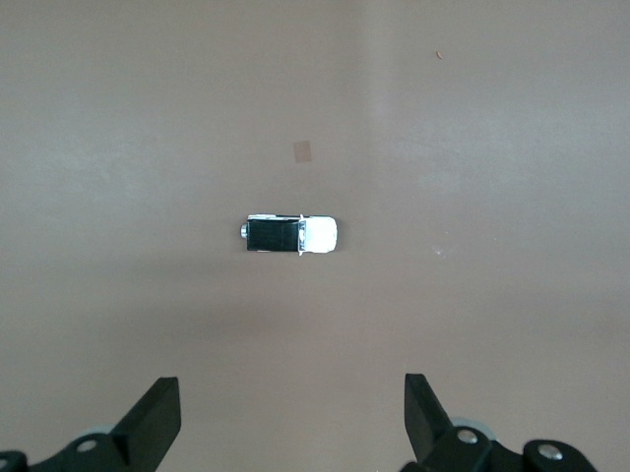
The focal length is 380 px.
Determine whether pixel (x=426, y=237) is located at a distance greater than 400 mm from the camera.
Yes.

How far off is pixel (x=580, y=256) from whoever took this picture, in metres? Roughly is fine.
0.55

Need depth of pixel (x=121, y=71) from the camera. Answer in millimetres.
549

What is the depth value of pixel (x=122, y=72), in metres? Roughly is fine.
0.55

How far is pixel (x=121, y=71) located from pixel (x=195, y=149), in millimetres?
155

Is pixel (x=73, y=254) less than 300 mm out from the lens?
No.

